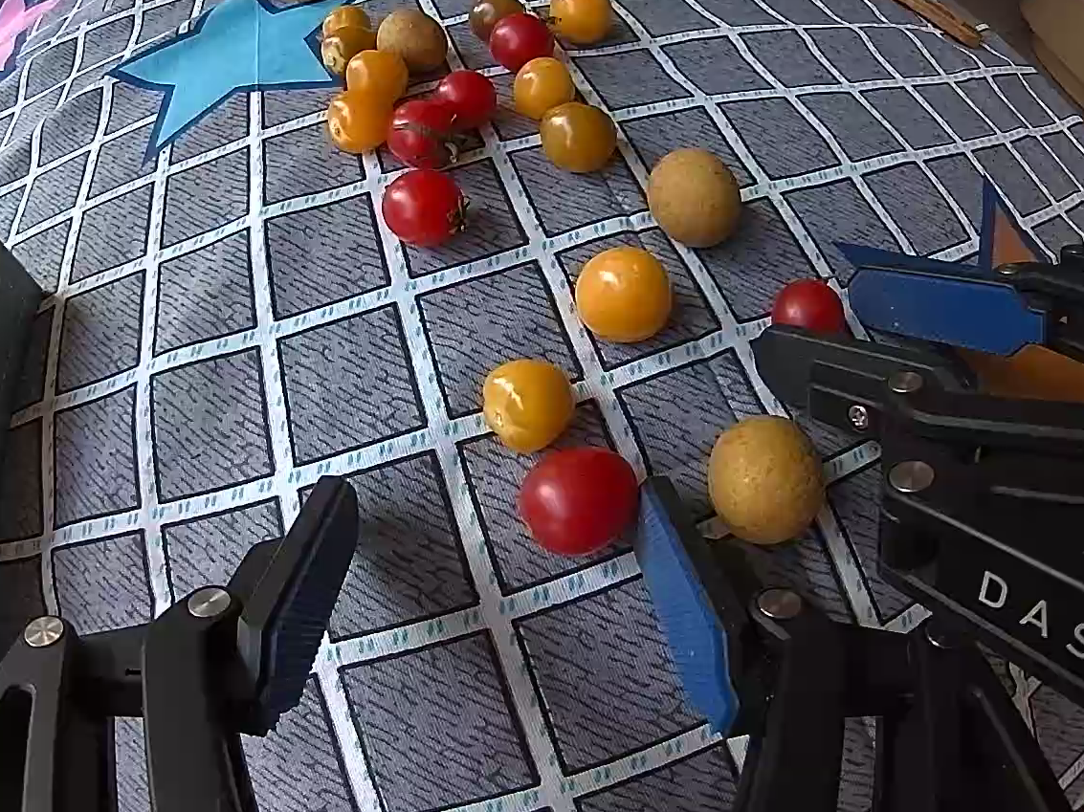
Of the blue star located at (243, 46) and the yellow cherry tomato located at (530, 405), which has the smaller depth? The yellow cherry tomato, it seems.
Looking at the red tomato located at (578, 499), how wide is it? My estimate is 0.9 inches.
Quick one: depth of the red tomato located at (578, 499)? That's 4.3 inches.
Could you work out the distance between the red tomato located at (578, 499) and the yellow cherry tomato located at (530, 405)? Around 0.9 inches, point to point.
